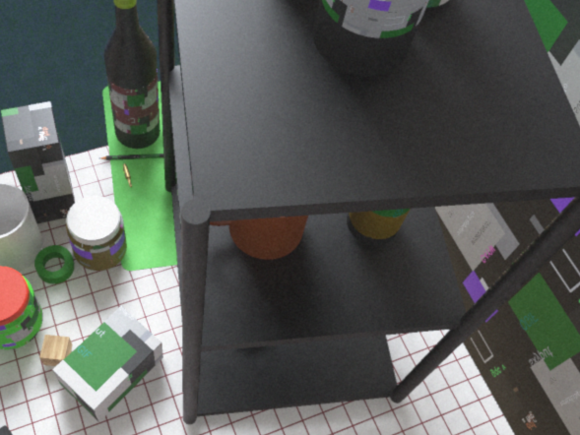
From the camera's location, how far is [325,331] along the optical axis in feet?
2.324

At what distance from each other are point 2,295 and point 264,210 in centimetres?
55.4

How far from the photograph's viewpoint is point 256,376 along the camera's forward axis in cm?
94.9

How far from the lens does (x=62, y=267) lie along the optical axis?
0.988 meters

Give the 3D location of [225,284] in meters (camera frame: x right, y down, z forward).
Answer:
(-0.068, 0.071, 0.719)

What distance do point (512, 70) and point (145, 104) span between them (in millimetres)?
632

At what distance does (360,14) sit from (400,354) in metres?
0.644

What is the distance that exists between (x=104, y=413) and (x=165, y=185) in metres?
0.367

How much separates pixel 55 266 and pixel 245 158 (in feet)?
2.071

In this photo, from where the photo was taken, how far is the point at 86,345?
889 millimetres

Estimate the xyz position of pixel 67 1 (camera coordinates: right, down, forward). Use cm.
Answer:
(-42.4, -41.3, 128.9)

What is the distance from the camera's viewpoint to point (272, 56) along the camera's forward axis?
1.724ft

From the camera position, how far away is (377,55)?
0.509m

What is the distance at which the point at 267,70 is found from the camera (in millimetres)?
518

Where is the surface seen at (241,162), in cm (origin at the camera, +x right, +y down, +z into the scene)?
(-3.3, -3.8, 47.3)

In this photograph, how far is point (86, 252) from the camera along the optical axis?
955mm

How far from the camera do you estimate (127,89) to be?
1.000 meters
